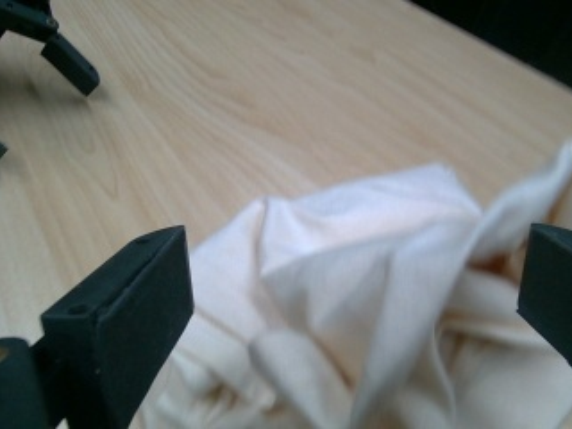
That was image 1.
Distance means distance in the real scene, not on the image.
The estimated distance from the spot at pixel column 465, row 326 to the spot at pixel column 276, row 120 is two hundred nine millimetres.
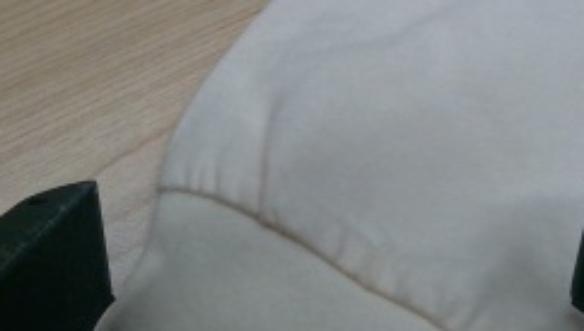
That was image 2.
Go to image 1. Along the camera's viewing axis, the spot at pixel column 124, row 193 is two hundred fifty-three millimetres out.
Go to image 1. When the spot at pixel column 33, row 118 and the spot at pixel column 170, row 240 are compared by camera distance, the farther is the spot at pixel column 33, row 118.
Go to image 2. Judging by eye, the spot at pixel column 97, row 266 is eighty-seven millimetres from the camera.
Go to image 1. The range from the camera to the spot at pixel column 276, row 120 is three hundred nineteen millimetres.
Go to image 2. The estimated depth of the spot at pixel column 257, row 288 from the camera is one hundred six millimetres.
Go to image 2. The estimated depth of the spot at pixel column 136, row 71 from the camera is one hundred thirty-five millimetres.
